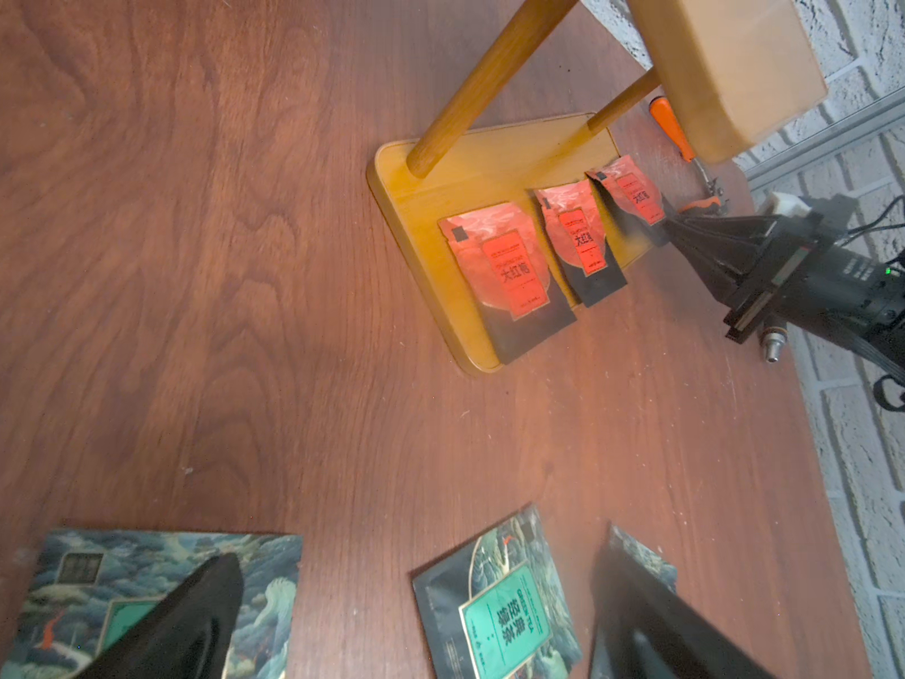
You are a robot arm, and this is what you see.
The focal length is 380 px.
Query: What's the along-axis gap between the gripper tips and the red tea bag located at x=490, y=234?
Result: 7.3 inches.
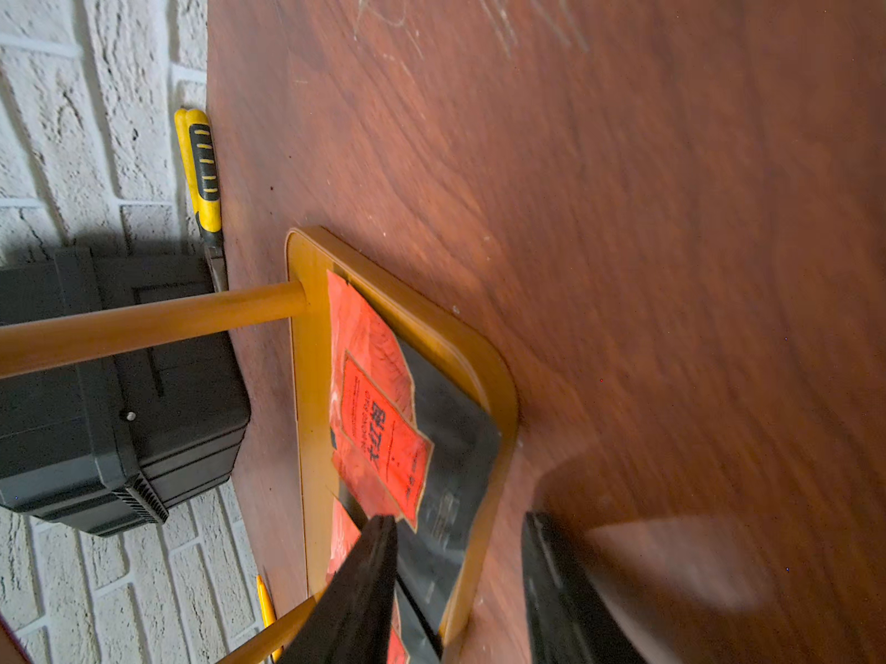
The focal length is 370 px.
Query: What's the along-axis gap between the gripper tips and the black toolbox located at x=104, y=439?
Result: 6.3 inches.
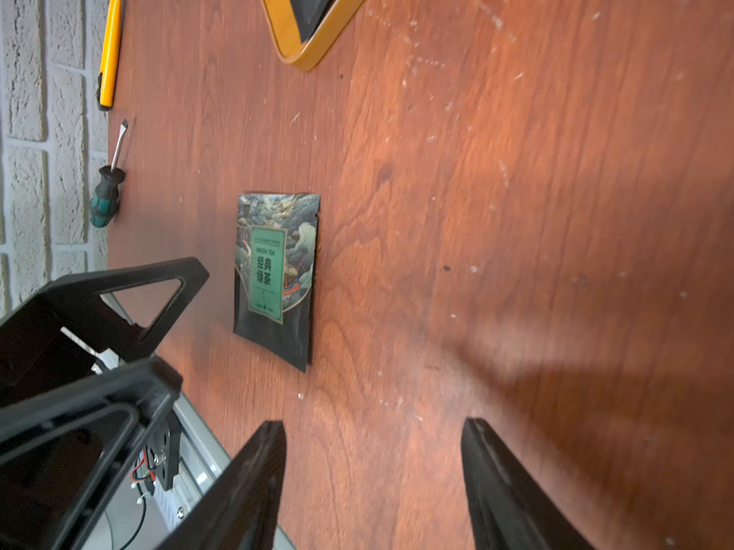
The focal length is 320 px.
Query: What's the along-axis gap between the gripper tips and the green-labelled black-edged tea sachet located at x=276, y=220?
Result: 4.4 inches.
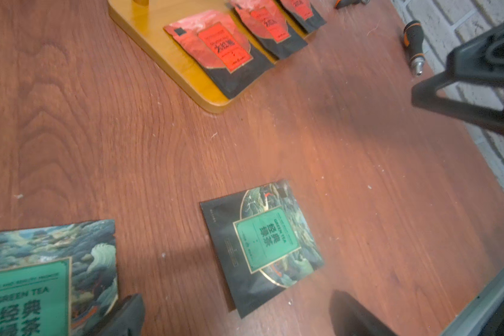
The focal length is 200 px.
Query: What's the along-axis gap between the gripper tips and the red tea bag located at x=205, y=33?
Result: 7.3 inches.
